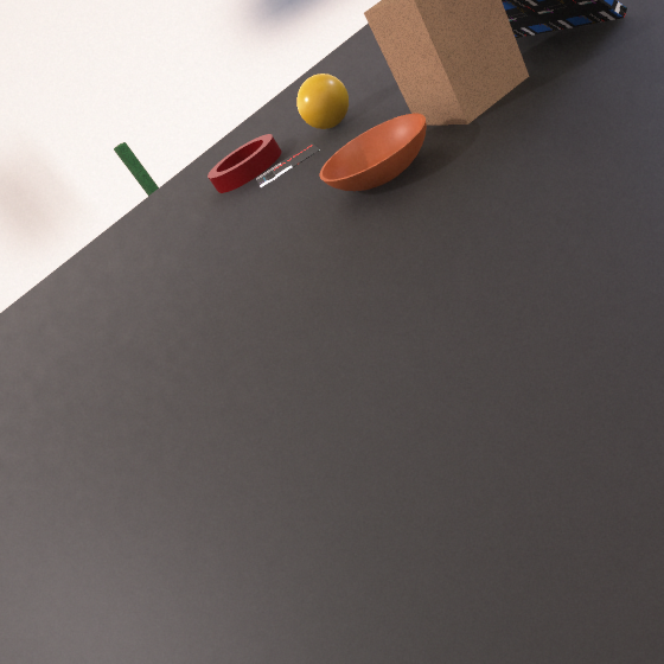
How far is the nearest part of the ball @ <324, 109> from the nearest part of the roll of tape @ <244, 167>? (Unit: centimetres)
5

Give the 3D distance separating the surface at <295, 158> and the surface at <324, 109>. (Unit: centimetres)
7

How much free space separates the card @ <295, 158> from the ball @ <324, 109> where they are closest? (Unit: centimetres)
2

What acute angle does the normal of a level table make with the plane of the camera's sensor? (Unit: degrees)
29

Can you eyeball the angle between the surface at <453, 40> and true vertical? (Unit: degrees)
0

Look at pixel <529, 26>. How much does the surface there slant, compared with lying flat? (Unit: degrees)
52

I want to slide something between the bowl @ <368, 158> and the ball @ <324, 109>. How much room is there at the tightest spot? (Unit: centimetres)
18

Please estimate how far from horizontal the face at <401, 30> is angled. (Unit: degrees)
90

